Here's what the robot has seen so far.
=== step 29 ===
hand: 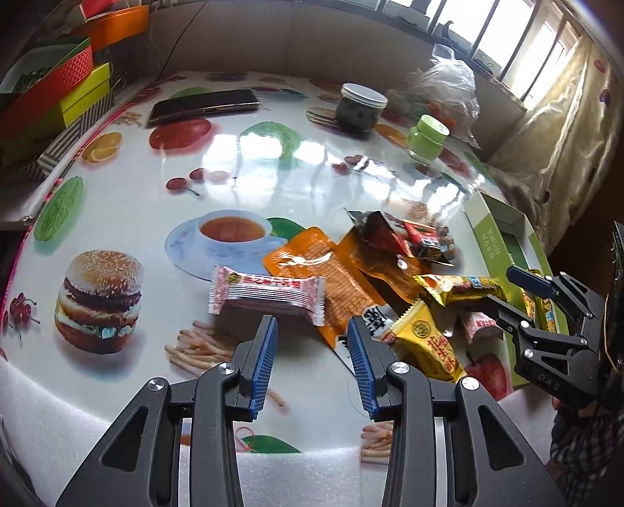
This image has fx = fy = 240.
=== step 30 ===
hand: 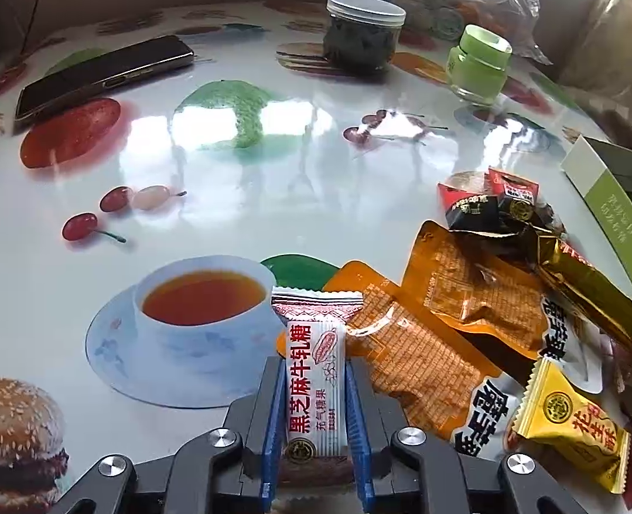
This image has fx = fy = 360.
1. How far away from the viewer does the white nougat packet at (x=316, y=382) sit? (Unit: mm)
about 109 mm
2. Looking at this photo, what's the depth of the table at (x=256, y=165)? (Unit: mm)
about 195 mm
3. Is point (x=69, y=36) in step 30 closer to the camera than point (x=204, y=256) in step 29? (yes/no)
no
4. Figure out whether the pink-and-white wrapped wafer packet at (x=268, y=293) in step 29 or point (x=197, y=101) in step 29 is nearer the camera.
the pink-and-white wrapped wafer packet at (x=268, y=293) in step 29
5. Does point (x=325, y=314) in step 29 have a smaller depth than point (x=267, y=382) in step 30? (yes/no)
no
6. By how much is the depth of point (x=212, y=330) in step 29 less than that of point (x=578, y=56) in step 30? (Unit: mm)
384 mm
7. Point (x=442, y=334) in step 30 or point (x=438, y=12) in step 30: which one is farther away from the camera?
point (x=438, y=12) in step 30
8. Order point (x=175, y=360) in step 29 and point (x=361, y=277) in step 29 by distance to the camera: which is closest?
point (x=175, y=360) in step 29
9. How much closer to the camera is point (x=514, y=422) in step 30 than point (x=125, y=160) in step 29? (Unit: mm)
77 mm
